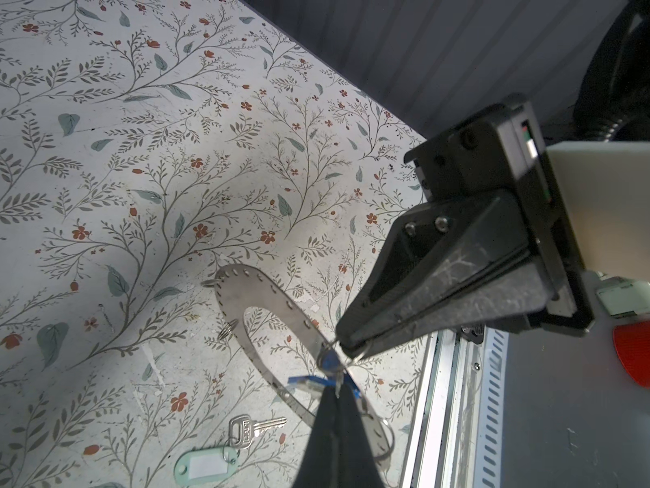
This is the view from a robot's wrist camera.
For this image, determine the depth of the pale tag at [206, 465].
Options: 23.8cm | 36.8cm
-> 23.8cm
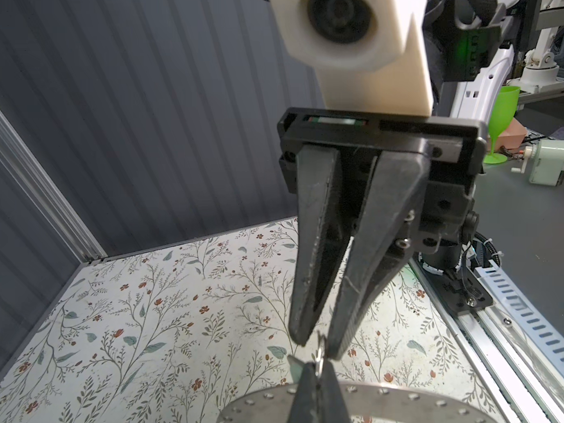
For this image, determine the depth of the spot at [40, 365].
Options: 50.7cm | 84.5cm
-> 50.7cm
